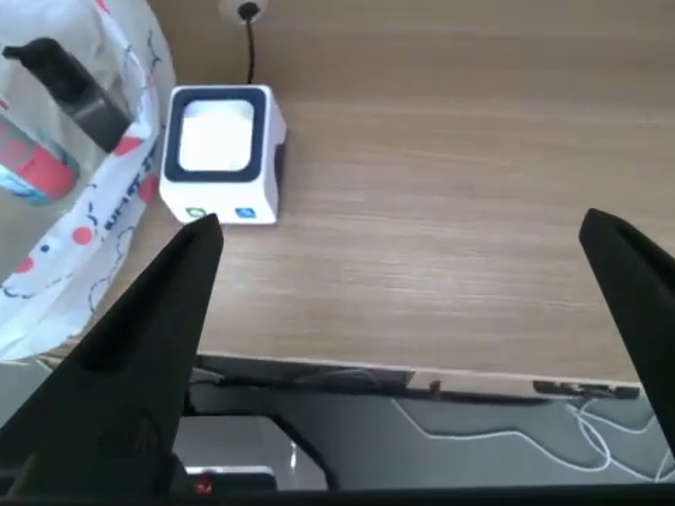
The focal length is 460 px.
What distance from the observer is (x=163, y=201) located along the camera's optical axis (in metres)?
0.449

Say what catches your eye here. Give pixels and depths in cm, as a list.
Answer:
- scanner (220, 152): 39.8 cm

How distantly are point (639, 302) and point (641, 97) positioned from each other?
0.473 metres

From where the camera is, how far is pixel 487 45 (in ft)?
1.614

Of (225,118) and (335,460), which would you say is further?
(335,460)

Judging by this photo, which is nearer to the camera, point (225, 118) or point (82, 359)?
point (82, 359)

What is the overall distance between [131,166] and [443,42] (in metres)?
0.347

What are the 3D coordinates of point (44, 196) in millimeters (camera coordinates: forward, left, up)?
(423, 262, 51)

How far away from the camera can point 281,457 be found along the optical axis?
3.083 feet

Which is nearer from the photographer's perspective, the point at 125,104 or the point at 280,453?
the point at 125,104

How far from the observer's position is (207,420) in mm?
1002

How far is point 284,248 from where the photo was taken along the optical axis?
1.385 feet

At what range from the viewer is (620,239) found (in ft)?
0.331

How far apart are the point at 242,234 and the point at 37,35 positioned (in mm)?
290

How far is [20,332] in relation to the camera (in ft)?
1.223

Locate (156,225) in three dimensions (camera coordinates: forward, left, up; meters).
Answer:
(0.440, 0.169, 0.026)

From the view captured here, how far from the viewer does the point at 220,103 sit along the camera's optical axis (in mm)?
410

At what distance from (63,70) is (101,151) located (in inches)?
3.72
